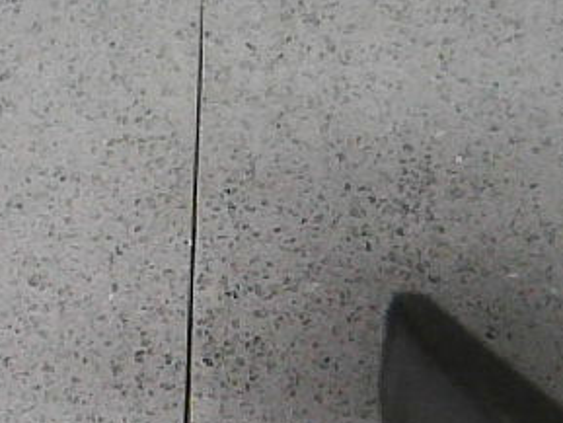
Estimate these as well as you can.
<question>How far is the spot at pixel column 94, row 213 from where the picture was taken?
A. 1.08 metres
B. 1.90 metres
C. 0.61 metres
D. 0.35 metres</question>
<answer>D. 0.35 metres</answer>
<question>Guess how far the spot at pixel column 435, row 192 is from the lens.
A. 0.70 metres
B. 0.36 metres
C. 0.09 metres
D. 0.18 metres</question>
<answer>B. 0.36 metres</answer>
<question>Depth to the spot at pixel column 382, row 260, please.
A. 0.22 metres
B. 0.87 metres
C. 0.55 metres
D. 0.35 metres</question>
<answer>D. 0.35 metres</answer>
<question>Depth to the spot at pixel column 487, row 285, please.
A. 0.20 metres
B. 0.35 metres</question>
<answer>B. 0.35 metres</answer>
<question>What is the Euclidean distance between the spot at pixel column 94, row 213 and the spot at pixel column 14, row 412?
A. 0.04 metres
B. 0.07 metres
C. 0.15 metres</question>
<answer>B. 0.07 metres</answer>
